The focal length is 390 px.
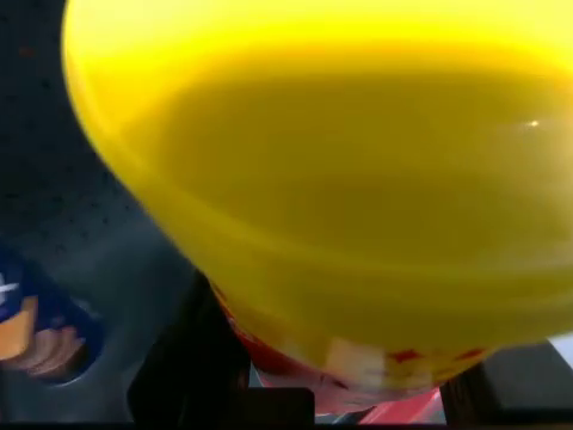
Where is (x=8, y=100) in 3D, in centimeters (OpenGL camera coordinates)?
(-21.7, 9.0, -31.6)

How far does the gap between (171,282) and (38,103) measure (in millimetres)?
187

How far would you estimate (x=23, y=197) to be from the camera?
1.178 feet

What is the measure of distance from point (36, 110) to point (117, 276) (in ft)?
0.53

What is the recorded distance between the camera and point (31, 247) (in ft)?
1.27

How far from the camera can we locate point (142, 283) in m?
0.38

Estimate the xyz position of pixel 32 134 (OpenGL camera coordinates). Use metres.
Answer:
(-0.212, 0.068, -0.336)

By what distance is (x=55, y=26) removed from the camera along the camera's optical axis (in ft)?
1.00

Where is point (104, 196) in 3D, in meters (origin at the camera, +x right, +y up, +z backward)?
(-0.182, 0.018, -0.399)

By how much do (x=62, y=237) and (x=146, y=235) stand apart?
7.9 cm

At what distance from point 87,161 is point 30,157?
0.04m

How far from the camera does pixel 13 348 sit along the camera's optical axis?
0.26 m

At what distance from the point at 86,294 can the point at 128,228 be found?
3.22 inches

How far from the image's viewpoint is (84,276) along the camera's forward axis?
392mm

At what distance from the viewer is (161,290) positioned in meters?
0.37

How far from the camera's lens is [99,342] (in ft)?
1.08

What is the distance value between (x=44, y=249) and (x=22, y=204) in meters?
0.05

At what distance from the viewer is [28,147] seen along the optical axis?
0.34 meters
